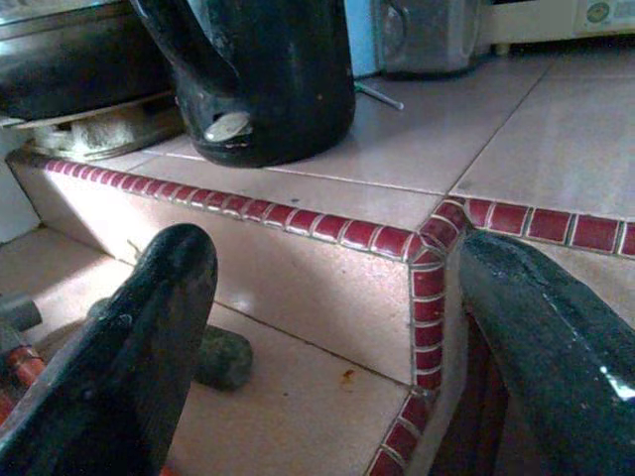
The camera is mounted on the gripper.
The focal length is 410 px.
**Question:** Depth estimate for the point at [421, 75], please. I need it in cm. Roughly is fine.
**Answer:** 49 cm.

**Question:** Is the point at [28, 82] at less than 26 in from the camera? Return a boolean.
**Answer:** True

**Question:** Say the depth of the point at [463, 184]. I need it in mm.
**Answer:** 244 mm.

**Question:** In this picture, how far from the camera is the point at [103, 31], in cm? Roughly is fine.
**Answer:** 34 cm.

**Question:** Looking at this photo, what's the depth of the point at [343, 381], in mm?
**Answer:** 262 mm.

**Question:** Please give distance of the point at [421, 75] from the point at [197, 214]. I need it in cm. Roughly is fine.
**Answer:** 33 cm.

